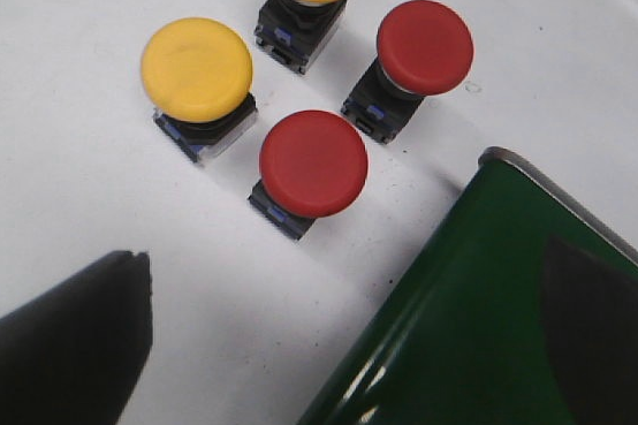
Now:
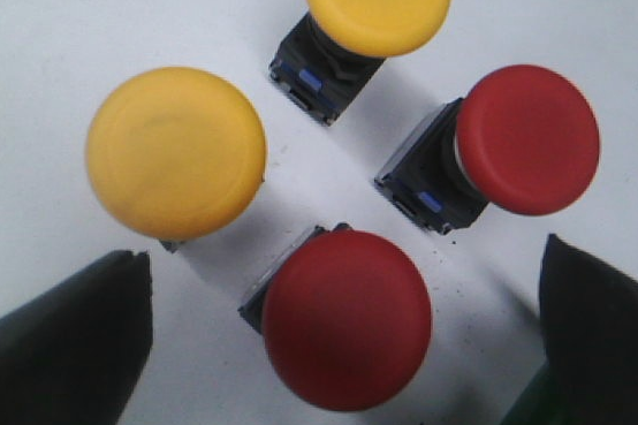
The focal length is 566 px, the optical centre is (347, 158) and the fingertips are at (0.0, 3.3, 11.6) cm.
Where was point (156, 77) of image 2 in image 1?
[177, 24]
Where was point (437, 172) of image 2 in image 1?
[376, 87]
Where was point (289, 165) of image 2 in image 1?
[276, 105]
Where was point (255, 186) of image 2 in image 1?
[246, 87]
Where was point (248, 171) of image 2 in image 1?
[241, 78]
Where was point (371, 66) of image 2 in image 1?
[322, 17]
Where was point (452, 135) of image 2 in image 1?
[379, 55]
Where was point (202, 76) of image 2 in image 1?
[206, 21]
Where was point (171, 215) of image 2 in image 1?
[195, 104]
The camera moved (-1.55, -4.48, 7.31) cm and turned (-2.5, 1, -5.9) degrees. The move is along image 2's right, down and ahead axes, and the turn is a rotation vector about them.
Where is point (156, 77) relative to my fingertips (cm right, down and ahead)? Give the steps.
In image 1: (177, 24)
Lens distortion: small
Corrected for the turn = (177, 24) rotated by (2.5, -1, 5.9) degrees = (180, -21)
Disparity in y = -21 - 77 = -98 px
Pixels from centre = -21 - 158 = -179 px
Depth = (focal length * move down - pixels from centre * move ahead) / disparity = (566 * (-4.48) - (-179) * 7.31) / (-98) = (-2535.68 - (-1308.49)) / (-98) = -1227.19 / (-98) = 12.5 cm
Right of the camera = (x - centre x) * depth / focal length = (156 - 347) * 12.5 / 566 = -4.2 cm
Down from the camera = (y - centre y) * depth / focal length = (77 - 158) * 12.5 / 566 = -1.8 cm
From the fingertips = (right, down, depth) - fingertips = (-4.2, -1.8, 12.5) - (0.0, 3.3, 11.6) = (-4.2, -5.1, 0.9) cm
Between the fingers? no
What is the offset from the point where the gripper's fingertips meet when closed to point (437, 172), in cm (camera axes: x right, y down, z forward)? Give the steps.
In image 1: (376, 87)
Lens distortion: small
Corrected for the turn = (376, 87) rotated by (2.5, -1, 5.9) degrees = (375, 65)
Disparity in y = 65 - 172 = -107 px
Pixels from centre = 65 - 158 = -93 px
Depth = (focal length * move down - pixels from centre * move ahead) / disparity = (566 * (-4.48) - (-93) * 7.31) / (-107) = (-2535.68 - (-679.83)) / (-107) = -1855.85 / (-107) = 17.3 cm
Right of the camera = (x - centre x) * depth / focal length = (437 - 347) * 17.3 / 566 = 2.8 cm
Down from the camera = (y - centre y) * depth / focal length = (172 - 158) * 17.3 / 566 = 0.4 cm
From the fingertips = (right, down, depth) - fingertips = (2.8, 0.4, 17.3) - (0.0, 3.3, 11.6) = (2.8, -2.9, 5.7) cm
Between the fingers? no
